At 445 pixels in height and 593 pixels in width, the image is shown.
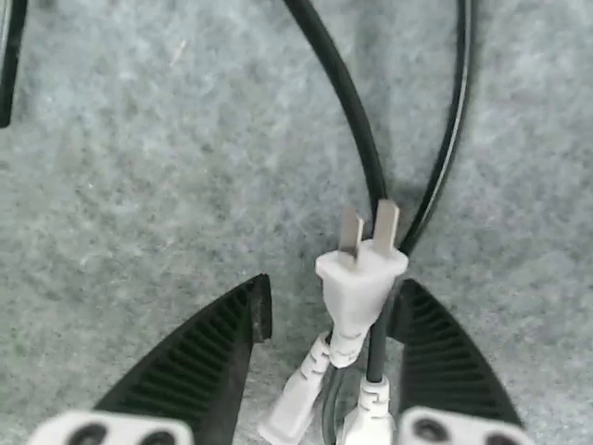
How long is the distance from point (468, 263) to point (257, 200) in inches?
2.68

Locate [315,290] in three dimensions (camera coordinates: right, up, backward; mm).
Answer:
(3, -22, -138)

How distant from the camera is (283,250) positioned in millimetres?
131

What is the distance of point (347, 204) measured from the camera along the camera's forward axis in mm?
123

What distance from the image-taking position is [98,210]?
12.9 cm

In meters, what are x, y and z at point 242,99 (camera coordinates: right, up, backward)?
(-0.017, 0.033, -0.111)

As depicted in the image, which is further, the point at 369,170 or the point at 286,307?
the point at 286,307

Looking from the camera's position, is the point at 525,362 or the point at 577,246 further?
the point at 525,362

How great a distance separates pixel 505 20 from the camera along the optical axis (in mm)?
100

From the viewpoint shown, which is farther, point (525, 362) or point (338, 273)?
point (525, 362)

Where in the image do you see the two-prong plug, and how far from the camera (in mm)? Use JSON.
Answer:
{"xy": [359, 277], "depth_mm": 111}

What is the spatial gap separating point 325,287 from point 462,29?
0.074 metres

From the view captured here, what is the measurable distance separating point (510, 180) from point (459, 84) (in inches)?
1.23

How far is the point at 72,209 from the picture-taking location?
129 millimetres

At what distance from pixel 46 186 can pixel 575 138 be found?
151 millimetres

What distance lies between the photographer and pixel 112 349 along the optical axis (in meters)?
0.155

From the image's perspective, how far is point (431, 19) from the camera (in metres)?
0.100

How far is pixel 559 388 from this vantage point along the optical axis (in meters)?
0.150
